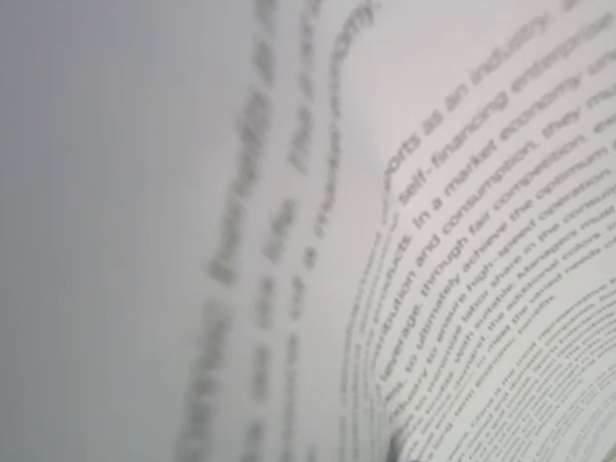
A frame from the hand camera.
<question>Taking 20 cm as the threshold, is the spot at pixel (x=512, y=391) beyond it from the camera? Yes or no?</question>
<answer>no</answer>
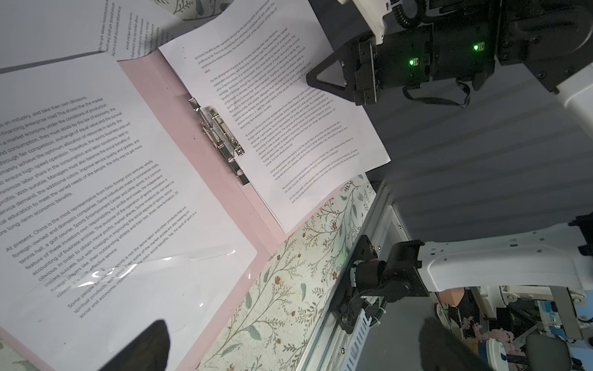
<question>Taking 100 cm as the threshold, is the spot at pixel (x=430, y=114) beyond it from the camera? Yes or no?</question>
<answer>no</answer>
